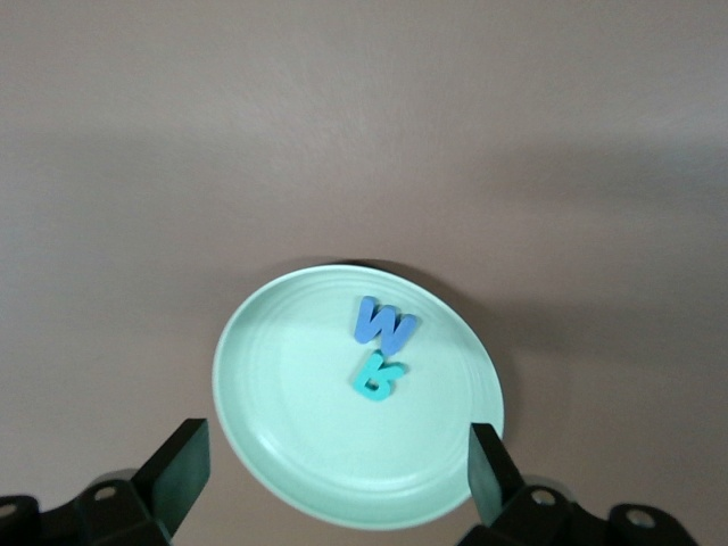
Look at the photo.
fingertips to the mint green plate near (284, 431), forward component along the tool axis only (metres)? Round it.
Approx. 0.16 metres.
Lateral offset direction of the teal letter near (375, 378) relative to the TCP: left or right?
Right.
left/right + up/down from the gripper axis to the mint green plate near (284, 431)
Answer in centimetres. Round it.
Left by 5 centimetres; down by 7 centimetres.
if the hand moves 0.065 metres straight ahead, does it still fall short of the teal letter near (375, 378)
Yes.
